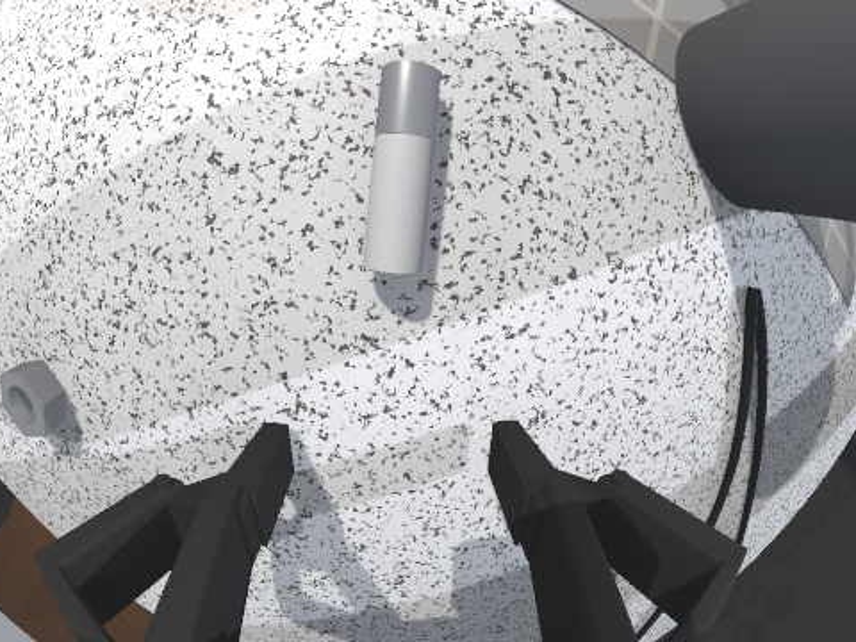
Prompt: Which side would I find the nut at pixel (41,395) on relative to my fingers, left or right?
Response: Left

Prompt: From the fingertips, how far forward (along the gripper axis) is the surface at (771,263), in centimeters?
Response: 0.8 cm

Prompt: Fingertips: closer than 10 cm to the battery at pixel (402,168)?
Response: Yes

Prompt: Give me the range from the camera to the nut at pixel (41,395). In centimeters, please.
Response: 10.1 cm

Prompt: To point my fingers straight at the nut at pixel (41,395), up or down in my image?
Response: Up

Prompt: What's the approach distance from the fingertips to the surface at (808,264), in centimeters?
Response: 0.9 cm

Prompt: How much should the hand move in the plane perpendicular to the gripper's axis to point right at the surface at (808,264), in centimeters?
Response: Right 19.2 cm / up 6.4 cm

